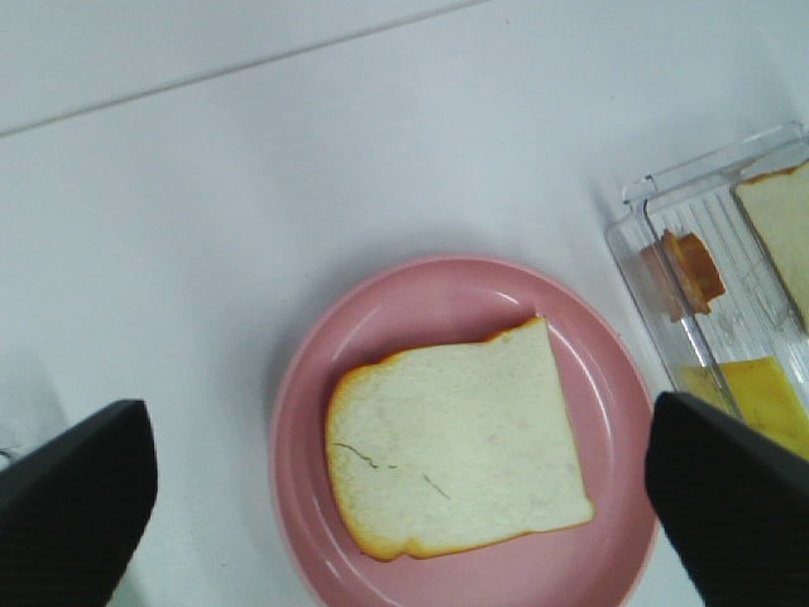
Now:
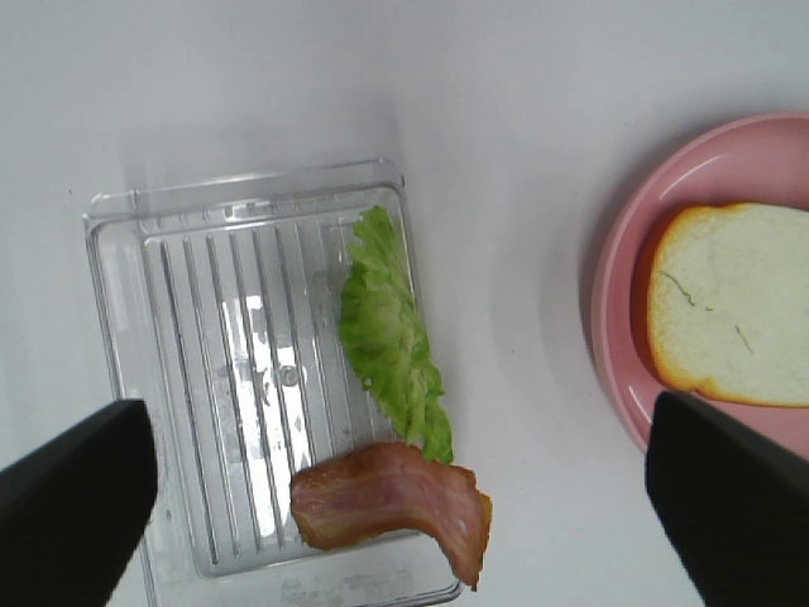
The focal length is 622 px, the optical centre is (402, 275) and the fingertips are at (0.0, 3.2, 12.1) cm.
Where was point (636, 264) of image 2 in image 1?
[317, 439]
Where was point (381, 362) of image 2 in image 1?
out of view
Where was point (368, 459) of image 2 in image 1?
out of view
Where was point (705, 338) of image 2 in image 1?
[397, 497]
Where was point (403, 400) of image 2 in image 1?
out of view
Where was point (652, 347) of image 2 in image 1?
[346, 523]
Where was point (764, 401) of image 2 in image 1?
[472, 544]
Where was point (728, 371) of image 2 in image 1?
[429, 523]
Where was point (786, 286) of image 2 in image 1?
[462, 421]
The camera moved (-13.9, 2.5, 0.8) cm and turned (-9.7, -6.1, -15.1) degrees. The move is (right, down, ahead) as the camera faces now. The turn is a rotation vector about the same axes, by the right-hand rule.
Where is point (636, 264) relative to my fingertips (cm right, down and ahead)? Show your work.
Same point in image 1: (317, 439)
Lens distortion: small
Without the rotation = (317, 439) rotated by (9.7, 6.1, 15.1) degrees = (360, 312)
Disparity in x = 360 - 636 = -276 px
Pixels from centre = 360 - 402 = -42 px
Depth = (focal length × move right - pixels from centre × move ahead) / disparity = (622 × (-13.9) - (-42) × 0.8) / (-276) = (-8645.8 - (-33.6)) / (-276) = -8612.2 / (-276) = 31.2 cm
Right of the camera = (x - centre x) × depth / focal length = (636 - 402) × 31.2 / 622 = 11.7 cm
Down from the camera = (y - centre y) × depth / focal length = (264 - 275) × 31.2 / 622 = -0.6 cm
From the fingertips = (right, down, depth) - fingertips = (11.7, -0.6, 31.2) - (0.0, 3.2, 12.1) = (11.7, -3.8, 19.1) cm
If I closed now, would that point be between the fingertips? no
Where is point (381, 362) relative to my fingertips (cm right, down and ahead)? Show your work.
Same point in image 1: out of view, so can't triangulate
Depth ≈ 30.3 cm
Right of the camera = (x - centre x) × depth / focal length = (381 - 402) × 30.3 / 622 = -1.0 cm
Down from the camera = (y - centre y) × depth / focal length = (362 - 275) × 30.3 / 622 = 4.2 cm
From the fingertips = (right, down, depth) - fingertips = (-1.0, 4.2, 30.3) - (0.0, 3.2, 12.1) = (-1.0, 1.0, 18.2) cm
If I closed now, would that point be between the fingertips? no
